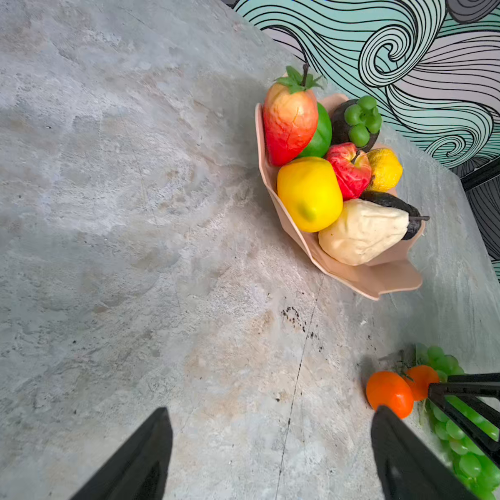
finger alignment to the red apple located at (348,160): right: 3.5 in and up: 1.5 in
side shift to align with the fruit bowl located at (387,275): right: 5.2 in
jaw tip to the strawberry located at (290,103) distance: 8.7 in
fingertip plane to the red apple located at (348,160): 10.2 in
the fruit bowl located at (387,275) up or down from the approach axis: down
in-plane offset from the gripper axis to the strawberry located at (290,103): right: 0.7 in and up: 3.5 in
